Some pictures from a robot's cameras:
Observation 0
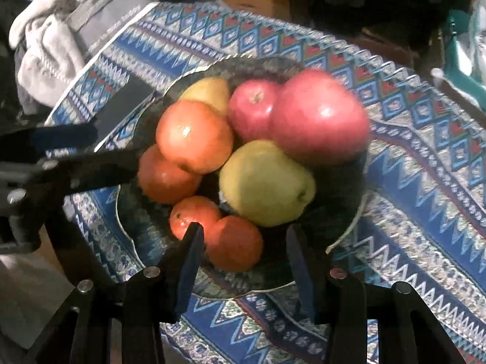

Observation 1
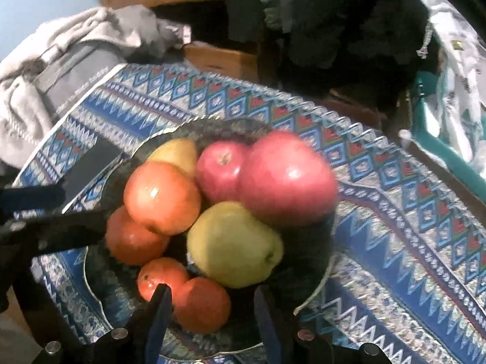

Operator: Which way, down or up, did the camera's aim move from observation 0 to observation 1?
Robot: up
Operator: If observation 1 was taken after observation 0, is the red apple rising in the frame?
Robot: no
